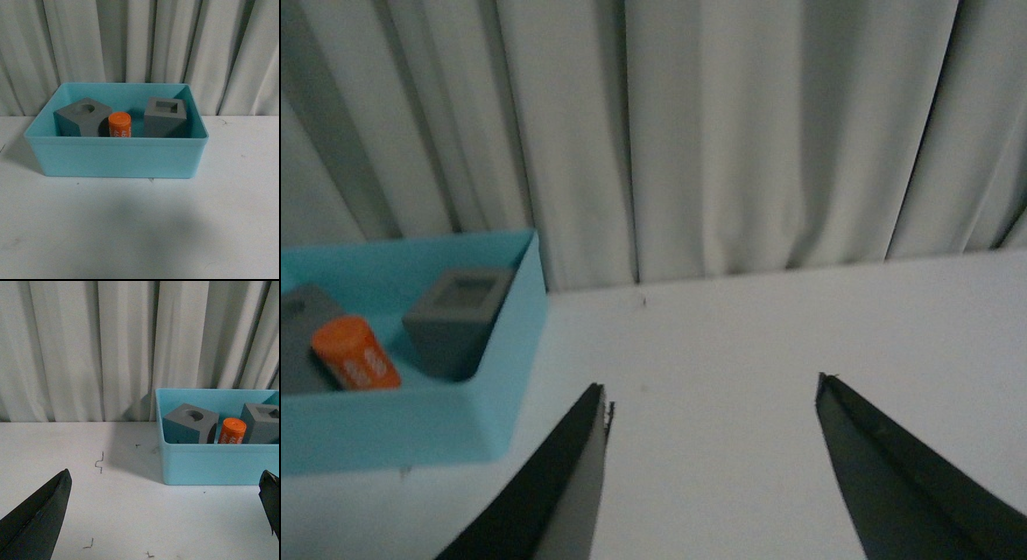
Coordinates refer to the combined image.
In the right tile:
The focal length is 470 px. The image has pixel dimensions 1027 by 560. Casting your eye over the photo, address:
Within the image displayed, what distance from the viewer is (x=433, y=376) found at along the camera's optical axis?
469 millimetres

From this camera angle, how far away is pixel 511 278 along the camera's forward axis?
1.554ft

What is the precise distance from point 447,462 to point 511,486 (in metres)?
0.38

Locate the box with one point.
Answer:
[410, 414]

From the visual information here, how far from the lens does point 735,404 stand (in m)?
0.43

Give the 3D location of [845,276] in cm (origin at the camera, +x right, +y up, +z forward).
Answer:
(23.8, 1.1, 57.8)

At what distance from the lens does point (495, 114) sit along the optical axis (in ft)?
1.46

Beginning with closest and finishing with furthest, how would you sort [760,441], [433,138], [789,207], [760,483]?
[760,483] < [760,441] < [433,138] < [789,207]

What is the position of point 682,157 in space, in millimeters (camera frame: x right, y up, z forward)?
(28, 131, 475)

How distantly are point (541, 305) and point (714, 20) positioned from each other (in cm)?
33.3

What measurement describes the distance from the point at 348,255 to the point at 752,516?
0.51 m

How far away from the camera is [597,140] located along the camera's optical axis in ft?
1.54

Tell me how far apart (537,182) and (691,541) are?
14.21 inches

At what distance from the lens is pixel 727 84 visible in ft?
1.44

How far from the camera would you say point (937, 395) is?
42.1cm

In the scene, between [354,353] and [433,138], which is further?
[433,138]

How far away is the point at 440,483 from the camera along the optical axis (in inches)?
15.06

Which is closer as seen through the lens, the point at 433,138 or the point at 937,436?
the point at 937,436
